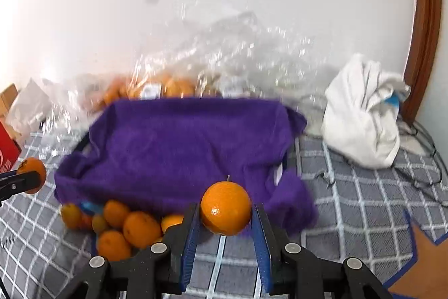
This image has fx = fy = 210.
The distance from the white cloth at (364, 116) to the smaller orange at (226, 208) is 0.235 meters.
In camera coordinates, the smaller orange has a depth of 0.107 meters.
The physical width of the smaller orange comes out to 0.029 meters.
